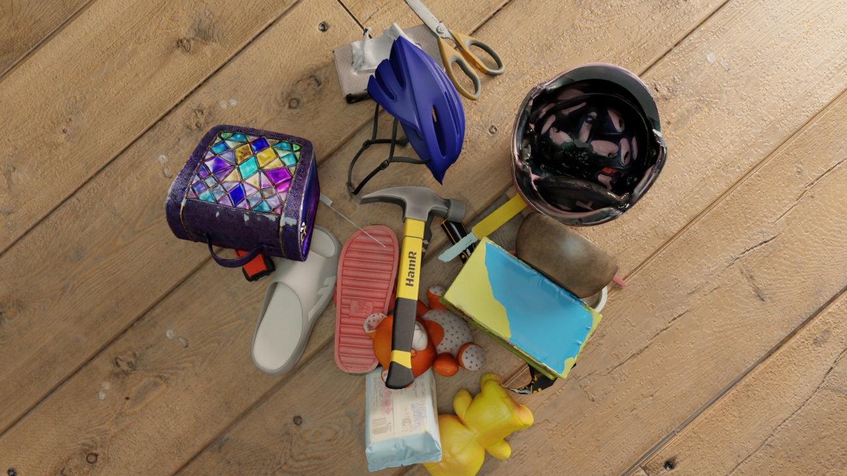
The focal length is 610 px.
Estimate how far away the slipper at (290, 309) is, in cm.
100.6
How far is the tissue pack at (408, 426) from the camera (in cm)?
95.9
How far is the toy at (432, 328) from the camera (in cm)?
95.7
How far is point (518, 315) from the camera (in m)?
0.970
